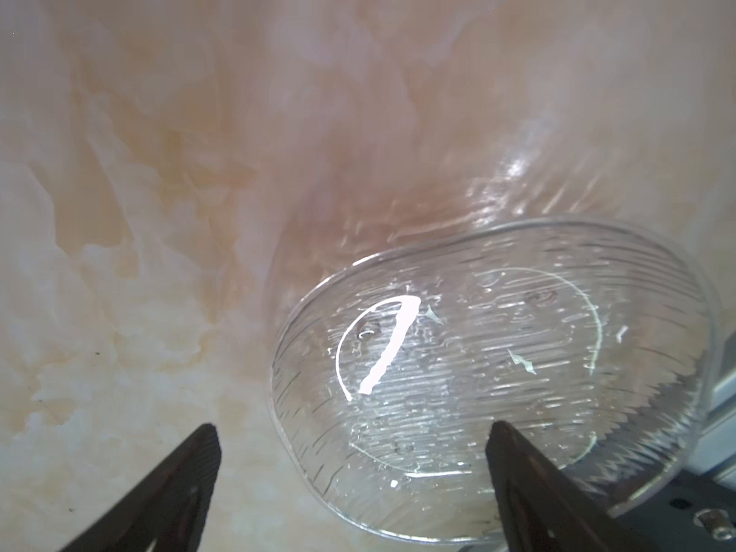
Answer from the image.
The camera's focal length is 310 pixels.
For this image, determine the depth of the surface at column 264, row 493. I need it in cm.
17.2
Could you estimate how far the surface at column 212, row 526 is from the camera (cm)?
19.0
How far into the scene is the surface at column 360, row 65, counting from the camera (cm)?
8.1
